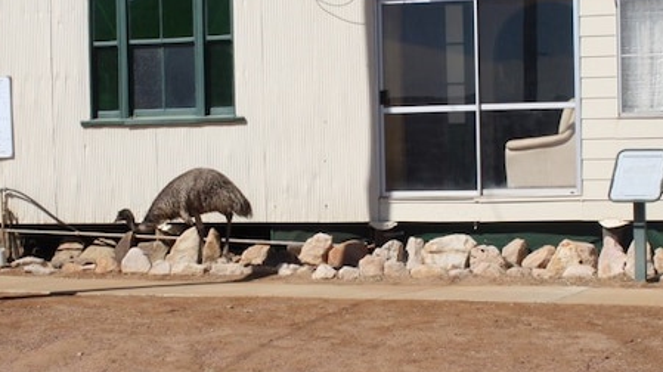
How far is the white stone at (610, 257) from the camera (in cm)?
1418.8
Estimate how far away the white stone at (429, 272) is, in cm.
1465.6
